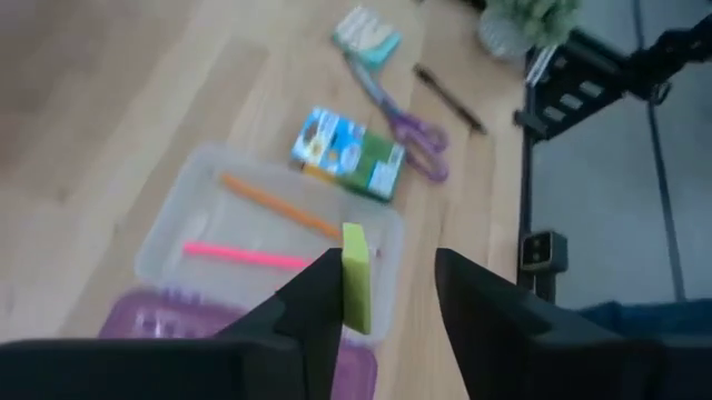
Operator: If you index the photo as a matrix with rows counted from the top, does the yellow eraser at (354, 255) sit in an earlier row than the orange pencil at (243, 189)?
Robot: no
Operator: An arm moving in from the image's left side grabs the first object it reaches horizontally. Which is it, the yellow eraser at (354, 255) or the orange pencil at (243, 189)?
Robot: the orange pencil
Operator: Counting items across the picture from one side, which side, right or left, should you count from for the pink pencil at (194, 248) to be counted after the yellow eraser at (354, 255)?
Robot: right
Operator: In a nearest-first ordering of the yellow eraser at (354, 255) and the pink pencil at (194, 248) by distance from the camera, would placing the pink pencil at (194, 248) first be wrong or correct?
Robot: wrong
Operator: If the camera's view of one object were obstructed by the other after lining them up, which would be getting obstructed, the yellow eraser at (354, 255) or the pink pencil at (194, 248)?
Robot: the pink pencil
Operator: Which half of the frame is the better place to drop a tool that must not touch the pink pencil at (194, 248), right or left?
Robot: right
